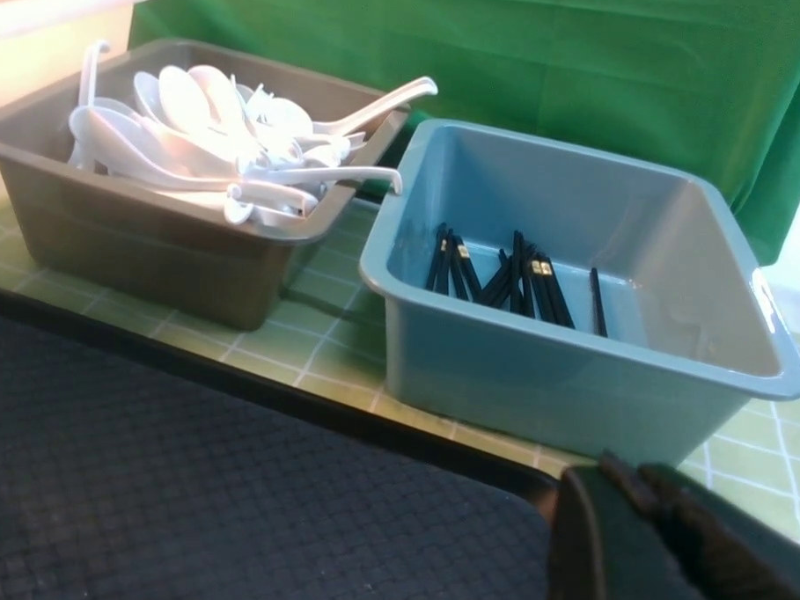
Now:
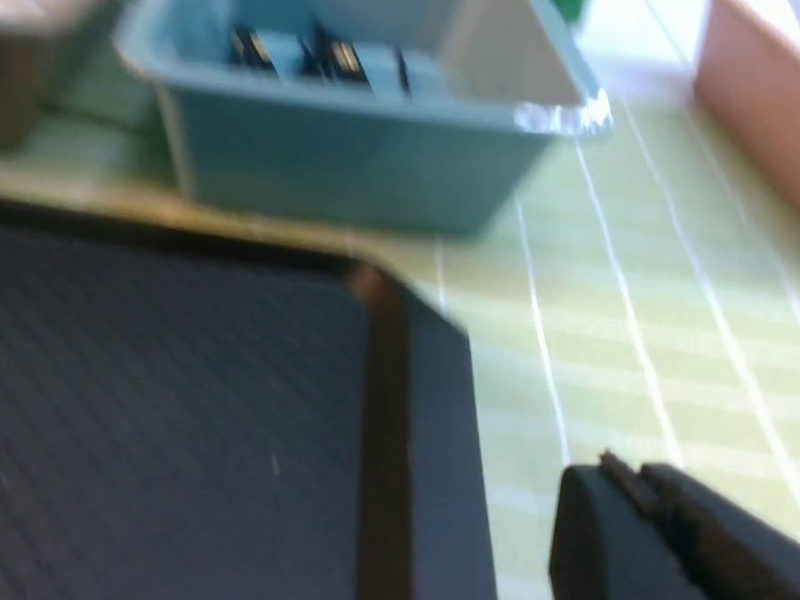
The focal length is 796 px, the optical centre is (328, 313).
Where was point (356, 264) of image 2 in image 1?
[542, 479]
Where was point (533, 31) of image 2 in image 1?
[732, 282]
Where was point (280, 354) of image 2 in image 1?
[466, 560]
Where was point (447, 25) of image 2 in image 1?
[643, 252]
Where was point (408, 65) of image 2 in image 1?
[601, 282]
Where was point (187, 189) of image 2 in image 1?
[393, 387]
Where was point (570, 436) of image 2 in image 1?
out of view
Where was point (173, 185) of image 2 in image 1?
[382, 379]
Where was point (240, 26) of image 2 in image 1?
[450, 231]
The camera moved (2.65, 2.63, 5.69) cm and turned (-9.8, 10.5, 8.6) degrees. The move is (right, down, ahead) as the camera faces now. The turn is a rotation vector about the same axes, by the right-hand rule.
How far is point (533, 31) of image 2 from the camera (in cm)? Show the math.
In image 1: (732, 282)
Lens distortion: small
With the camera's turn undone = (732, 282) rotated by (9.8, -10.5, -8.6) degrees = (552, 103)
Parallax in y = 103 − 31 = 72 px
Pixels from centre = 103 − 313 = -210 px
Depth = (focal length × move down − pixels from centre × move ahead) ÷ parallax = (796 × 2.63 − (-210) × 5.69) ÷ 72 = (2093.48 − (-1194.9)) ÷ 72 = 3288.38 ÷ 72 = 45.7 cm
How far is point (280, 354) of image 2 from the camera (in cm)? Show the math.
In image 1: (466, 560)
Lens distortion: small
With the camera's turn undone = (466, 560) rotated by (9.8, -10.5, -8.6) degrees = (340, 403)
Parallax in x = 340 − 280 = 60 px
Pixels from centre = 340 − 328 = 12 px
Depth = (focal length × move right − pixels from centre × move ahead) ÷ parallax = (796 × 2.65 − 12 × 5.69) ÷ 60 = (2109.4 − 68.28) ÷ 60 = 2041.12 ÷ 60 = 34.0 cm
